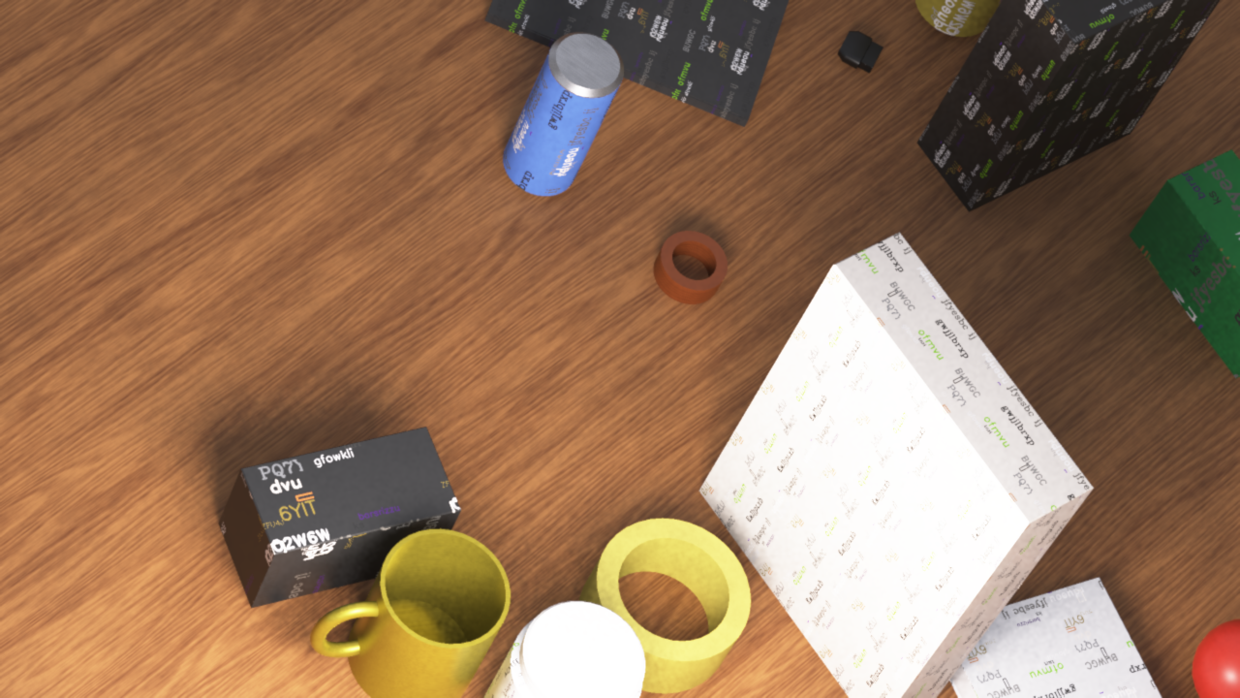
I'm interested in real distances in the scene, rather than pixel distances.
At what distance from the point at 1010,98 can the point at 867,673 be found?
438 mm

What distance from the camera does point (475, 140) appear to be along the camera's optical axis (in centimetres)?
306.5

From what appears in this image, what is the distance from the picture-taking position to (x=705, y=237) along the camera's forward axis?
3.052 meters

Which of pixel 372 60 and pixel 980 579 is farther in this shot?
pixel 372 60

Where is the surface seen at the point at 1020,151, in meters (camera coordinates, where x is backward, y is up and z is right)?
(-3.101, 0.140, 0.284)

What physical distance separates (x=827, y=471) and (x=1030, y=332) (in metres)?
0.339

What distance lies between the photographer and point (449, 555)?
2806mm

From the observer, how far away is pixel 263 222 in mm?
2982

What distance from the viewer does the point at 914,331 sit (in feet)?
8.901

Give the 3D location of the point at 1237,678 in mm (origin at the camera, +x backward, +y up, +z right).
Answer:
(-2940, -221, 415)

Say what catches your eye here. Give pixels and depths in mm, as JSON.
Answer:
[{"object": "box", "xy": [333, 514], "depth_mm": 2792}, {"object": "plug", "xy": [859, 50], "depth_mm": 3185}]

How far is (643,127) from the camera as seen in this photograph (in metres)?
3.110

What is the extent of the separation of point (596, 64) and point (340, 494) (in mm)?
364

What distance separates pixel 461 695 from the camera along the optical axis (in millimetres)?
2836

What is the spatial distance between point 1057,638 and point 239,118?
2.178 ft

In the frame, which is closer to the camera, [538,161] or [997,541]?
[997,541]

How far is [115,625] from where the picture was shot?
110.08 inches
